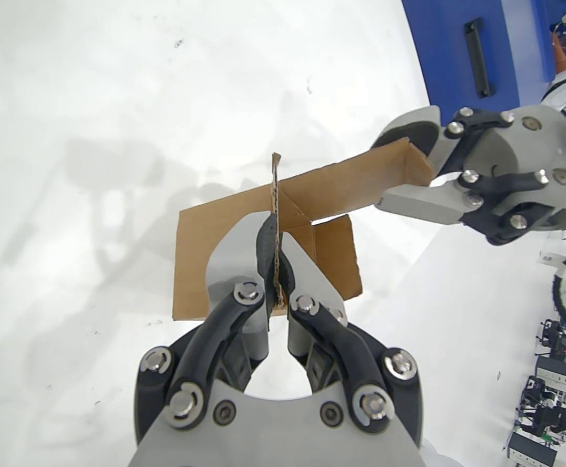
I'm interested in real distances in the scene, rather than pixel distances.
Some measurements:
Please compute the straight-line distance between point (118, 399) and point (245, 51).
368 millimeters
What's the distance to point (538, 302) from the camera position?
4825 millimeters
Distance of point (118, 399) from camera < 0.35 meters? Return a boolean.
True
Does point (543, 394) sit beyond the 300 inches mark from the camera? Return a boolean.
False
